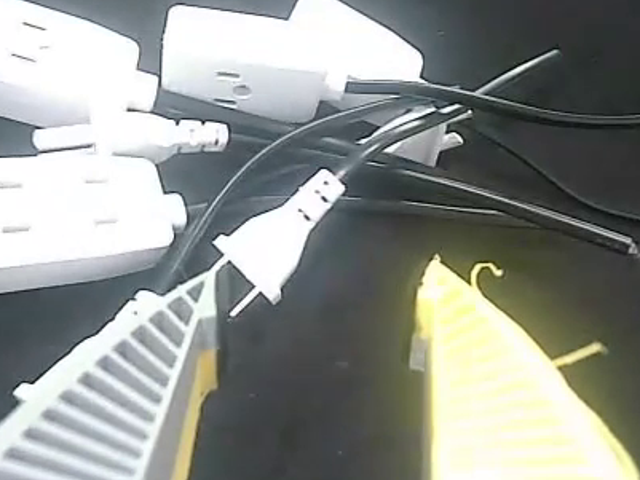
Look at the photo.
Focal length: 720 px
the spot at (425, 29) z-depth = 28.3 centimetres
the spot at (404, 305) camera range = 22.5 centimetres
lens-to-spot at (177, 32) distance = 20.4 centimetres
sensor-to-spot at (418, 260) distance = 23.4 centimetres
